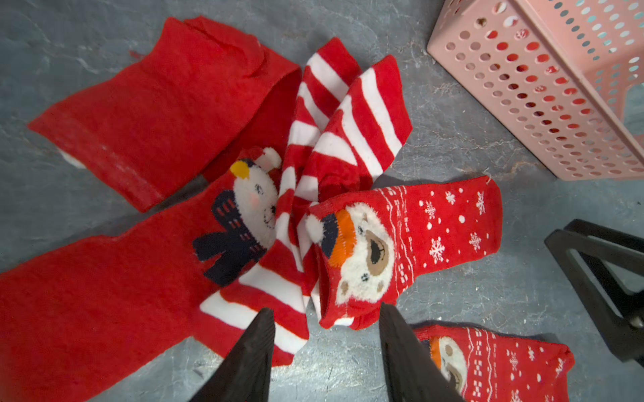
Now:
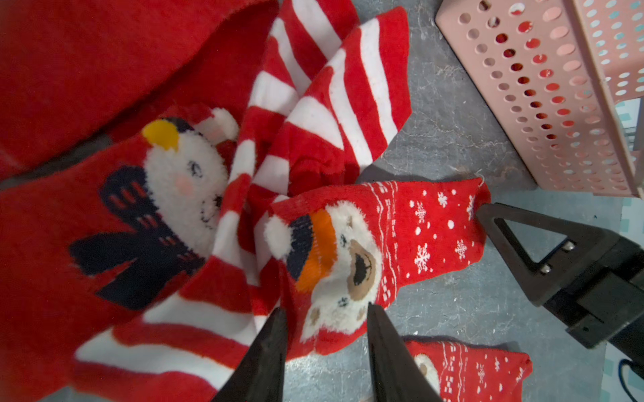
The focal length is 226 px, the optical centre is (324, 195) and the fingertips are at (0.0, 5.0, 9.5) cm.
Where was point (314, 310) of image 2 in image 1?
[343, 283]
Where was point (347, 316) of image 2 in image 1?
[369, 288]
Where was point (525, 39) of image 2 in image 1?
[505, 55]
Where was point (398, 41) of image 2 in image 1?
[392, 79]
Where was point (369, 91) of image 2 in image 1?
[373, 119]
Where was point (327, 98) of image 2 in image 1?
[341, 130]
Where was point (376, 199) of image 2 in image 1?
[386, 200]
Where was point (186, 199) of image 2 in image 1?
[255, 208]
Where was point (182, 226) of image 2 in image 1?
[253, 226]
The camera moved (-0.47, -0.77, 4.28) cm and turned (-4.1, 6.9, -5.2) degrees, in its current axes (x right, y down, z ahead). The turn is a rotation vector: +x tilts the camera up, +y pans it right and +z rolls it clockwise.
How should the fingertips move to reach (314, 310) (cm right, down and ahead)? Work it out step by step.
Same point in image 1: (343, 283)
Lens distortion: small
Without the rotation = (343, 283) rotated by (4.1, -6.9, 5.2) degrees = (309, 265)
Disparity in y = 265 - 310 = -45 px
Pixels from centre = 265 - 195 = 70 px
Depth = (focal length * move down - pixels from centre * move ahead) / disparity = (226 * (-0.77) - 70 * 4.28) / (-45) = (-174.02 - 299.6) / (-45) = -473.62 / (-45) = 10.5 cm
Right of the camera: about -0.5 cm
Down from the camera: about 5.0 cm
From the fingertips = (right, down, depth) - fingertips = (-0.5, 5.0, 10.5) - (0.0, 5.0, 9.5) = (-0.5, 0.0, 1.0) cm
Would the fingertips close on that exact spot? maybe
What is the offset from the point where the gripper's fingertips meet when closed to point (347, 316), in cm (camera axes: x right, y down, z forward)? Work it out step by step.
Same point in image 1: (369, 288)
Lens distortion: small
Without the rotation = (369, 288) rotated by (4.1, -6.9, 5.2) degrees = (333, 271)
Disparity in y = 271 - 316 = -45 px
Pixels from centre = 271 - 195 = 76 px
Depth = (focal length * move down - pixels from centre * move ahead) / disparity = (226 * (-0.77) - 76 * 4.28) / (-45) = (-174.02 - 325.28) / (-45) = -499.3 / (-45) = 11.1 cm
Right of the camera: about 1.1 cm
Down from the camera: about 5.6 cm
From the fingertips = (right, down, depth) - fingertips = (1.1, 5.6, 11.1) - (0.0, 5.0, 9.5) = (1.1, 0.6, 1.6) cm
Would the fingertips close on that exact spot? maybe
